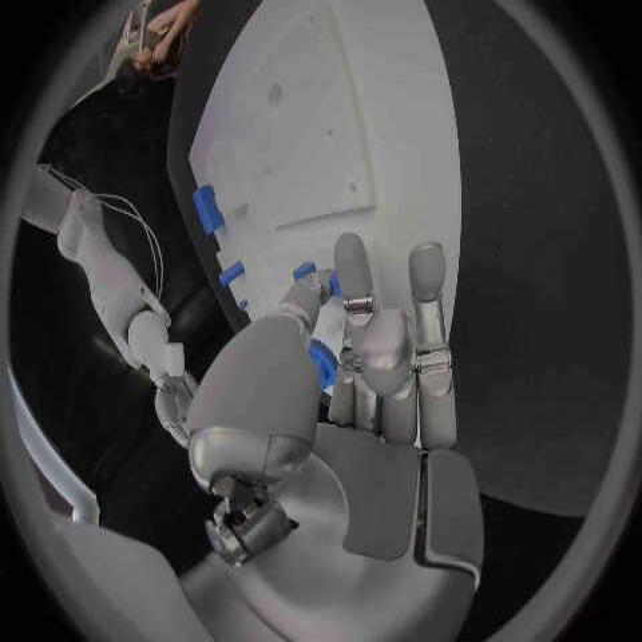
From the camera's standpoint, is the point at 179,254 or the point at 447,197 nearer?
the point at 447,197

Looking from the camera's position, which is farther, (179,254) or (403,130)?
(179,254)

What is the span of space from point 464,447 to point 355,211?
0.231m

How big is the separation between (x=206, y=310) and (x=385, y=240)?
55.60 inches

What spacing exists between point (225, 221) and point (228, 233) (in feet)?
0.057

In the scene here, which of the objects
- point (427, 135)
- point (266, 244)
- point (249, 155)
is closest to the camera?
point (427, 135)

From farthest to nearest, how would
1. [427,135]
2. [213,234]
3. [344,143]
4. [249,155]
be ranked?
[213,234] → [249,155] → [344,143] → [427,135]

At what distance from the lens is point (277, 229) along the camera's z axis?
17.2 cm

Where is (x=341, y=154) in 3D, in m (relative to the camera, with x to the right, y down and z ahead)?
(0.011, -0.079, 0.090)

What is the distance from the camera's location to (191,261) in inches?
40.04

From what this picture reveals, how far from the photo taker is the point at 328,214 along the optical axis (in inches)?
5.03

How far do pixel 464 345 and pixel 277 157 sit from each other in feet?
0.594

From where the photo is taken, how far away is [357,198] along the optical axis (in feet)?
0.324

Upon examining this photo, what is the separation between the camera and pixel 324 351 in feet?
0.702

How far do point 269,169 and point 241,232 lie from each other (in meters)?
0.115

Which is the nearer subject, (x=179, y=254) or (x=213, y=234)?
(x=213, y=234)

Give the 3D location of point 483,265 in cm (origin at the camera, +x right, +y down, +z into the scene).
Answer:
(8.9, -2.5, 7.6)

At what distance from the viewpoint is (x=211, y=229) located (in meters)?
0.231

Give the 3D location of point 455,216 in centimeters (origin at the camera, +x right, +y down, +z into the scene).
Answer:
(7.0, -4.5, 7.5)

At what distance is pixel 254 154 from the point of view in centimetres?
13.3

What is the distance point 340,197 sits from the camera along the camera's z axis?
106mm

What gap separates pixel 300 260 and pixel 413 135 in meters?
0.122

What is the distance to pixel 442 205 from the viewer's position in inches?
3.04
